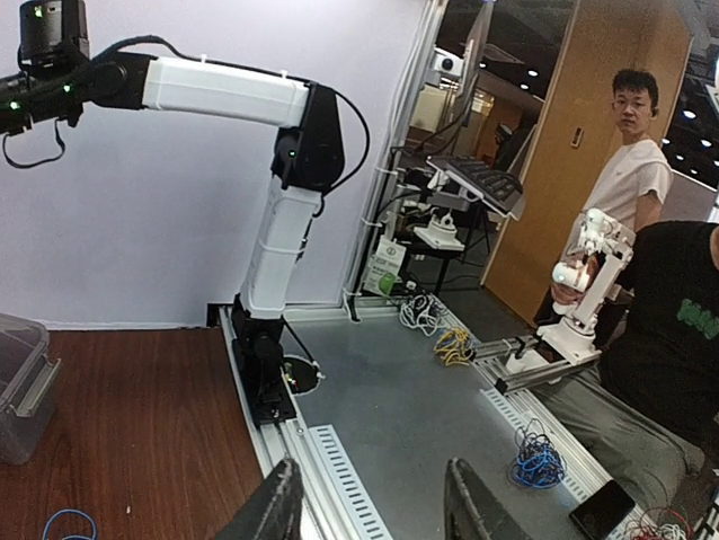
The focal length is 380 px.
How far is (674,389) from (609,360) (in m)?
0.216

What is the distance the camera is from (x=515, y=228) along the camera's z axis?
2.795m

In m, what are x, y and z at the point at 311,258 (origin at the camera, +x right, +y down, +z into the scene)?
(-0.101, -0.024, 0.800)

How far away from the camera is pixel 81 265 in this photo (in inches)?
22.73

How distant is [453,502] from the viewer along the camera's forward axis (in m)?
0.078

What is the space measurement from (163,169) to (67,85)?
0.321 meters

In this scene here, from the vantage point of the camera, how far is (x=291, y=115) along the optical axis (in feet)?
1.279

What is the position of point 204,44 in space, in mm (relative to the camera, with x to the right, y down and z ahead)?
(-251, -364, 505)

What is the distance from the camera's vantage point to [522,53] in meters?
3.503

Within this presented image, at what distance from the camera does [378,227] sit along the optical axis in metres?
0.794

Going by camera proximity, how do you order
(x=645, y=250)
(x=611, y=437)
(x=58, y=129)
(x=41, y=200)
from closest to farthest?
(x=58, y=129)
(x=41, y=200)
(x=611, y=437)
(x=645, y=250)

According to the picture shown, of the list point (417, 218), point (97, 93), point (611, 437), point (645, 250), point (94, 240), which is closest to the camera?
point (97, 93)

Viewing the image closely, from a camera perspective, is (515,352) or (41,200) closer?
(41,200)

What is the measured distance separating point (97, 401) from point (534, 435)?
757 millimetres

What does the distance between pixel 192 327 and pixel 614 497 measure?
85.4 cm

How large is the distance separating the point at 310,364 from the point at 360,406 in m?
0.124

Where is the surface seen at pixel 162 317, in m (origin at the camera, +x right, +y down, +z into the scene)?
(-0.406, 0.095, 0.707)

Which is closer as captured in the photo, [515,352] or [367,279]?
[515,352]

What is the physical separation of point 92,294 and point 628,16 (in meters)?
2.978

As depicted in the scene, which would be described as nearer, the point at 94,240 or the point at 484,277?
the point at 94,240

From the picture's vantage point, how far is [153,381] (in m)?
0.533

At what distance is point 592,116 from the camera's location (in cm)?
204.9

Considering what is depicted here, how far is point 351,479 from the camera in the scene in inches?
18.57
